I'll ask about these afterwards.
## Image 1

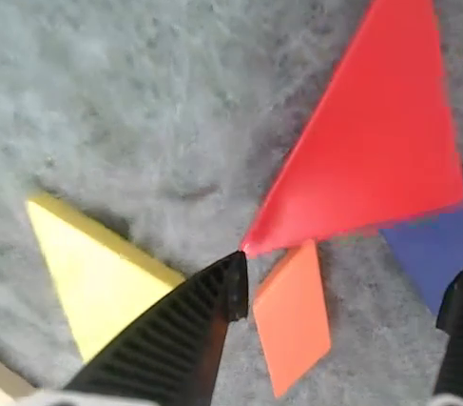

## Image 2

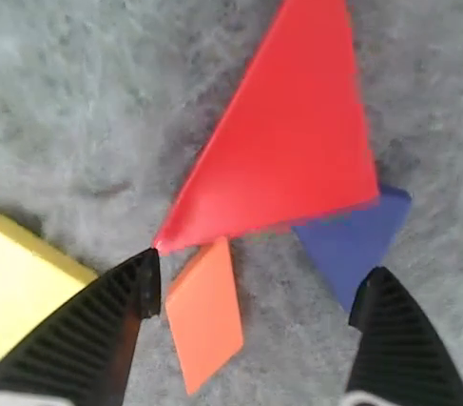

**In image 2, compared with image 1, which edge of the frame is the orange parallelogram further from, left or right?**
right

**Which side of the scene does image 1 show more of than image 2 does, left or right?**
left

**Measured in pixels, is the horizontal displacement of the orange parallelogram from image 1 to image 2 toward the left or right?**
left

